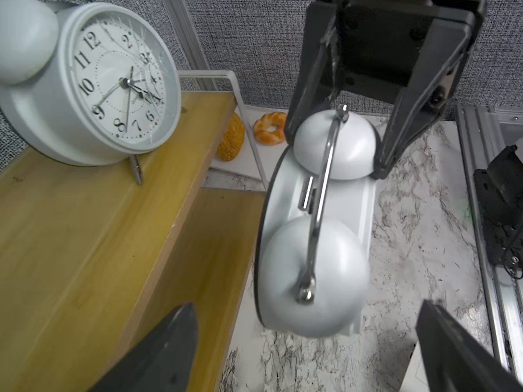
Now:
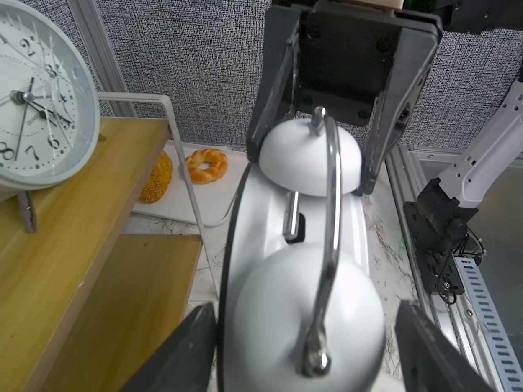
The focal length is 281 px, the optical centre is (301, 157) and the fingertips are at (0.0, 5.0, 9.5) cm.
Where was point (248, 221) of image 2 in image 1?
[279, 194]
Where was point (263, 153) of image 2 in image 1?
[296, 139]
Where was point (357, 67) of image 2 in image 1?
[394, 52]
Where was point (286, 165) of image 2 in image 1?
[310, 153]
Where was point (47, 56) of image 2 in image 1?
[140, 46]
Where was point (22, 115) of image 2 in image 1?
[127, 97]
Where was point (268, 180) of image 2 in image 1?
[297, 162]
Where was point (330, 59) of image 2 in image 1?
[368, 46]
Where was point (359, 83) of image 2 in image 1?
[397, 66]
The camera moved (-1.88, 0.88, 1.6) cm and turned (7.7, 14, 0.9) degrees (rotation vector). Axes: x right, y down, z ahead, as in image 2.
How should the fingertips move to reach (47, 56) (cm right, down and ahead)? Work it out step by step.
In image 1: (140, 46)
Lens distortion: small, but non-square pixels can throw off triangulation
Depth by eye ≈ 18.1 cm
Right of the camera ≈ -16.5 cm
Down from the camera ≈ -6.2 cm
From the fingertips = (right, down, depth) - fingertips = (-16.5, -6.2, 18.1) - (0.0, 5.0, 9.5) = (-16.5, -11.2, 8.6) cm
Would closing now pinch that exact spot? no
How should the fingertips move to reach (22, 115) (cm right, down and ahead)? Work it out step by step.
In image 1: (127, 97)
Lens distortion: small, but non-square pixels can throw off triangulation
Depth by eye ≈ 16.6 cm
Right of the camera = (x - centre x) * depth / focal length = (22 - 301) * 16.6 / 281 = -16.5 cm
Down from the camera = (y - centre y) * depth / focal length = (115 - 157) * 16.6 / 281 = -2.5 cm
From the fingertips = (right, down, depth) - fingertips = (-16.5, -2.5, 16.6) - (0.0, 5.0, 9.5) = (-16.5, -7.5, 7.1) cm
Would closing now pinch that exact spot? no
